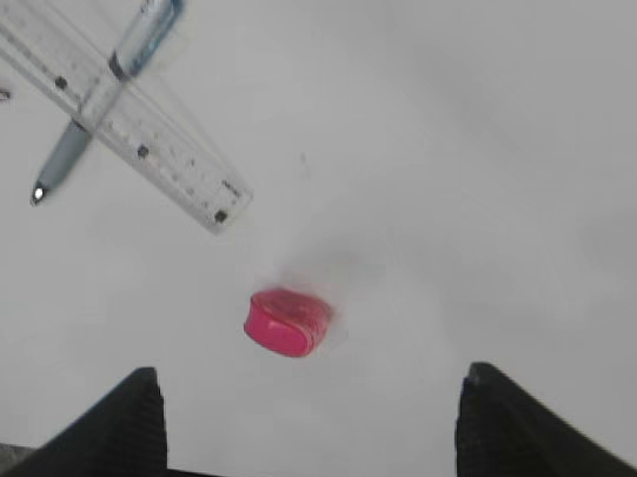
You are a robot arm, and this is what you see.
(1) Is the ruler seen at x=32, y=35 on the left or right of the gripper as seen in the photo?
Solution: left
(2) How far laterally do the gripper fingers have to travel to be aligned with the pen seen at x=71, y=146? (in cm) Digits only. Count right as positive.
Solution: -11.6
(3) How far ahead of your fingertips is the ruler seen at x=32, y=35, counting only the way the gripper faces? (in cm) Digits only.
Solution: 20.6
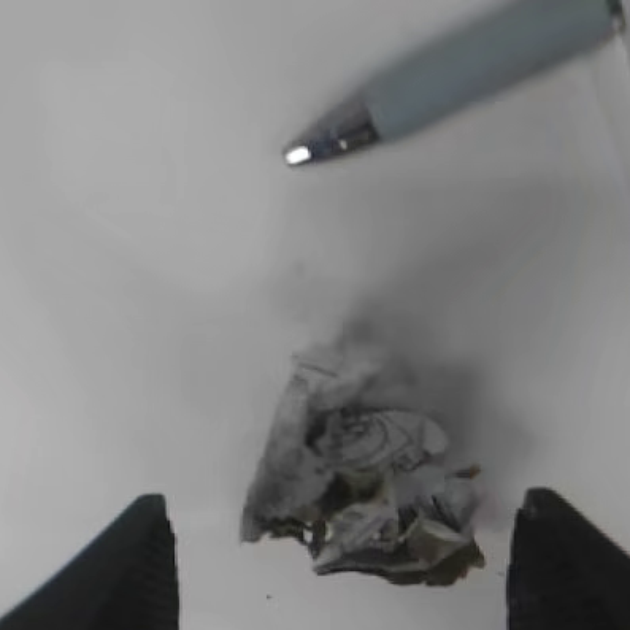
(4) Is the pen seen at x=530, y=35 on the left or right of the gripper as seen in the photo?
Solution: right
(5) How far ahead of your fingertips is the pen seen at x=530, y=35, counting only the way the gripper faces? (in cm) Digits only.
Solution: 2.8
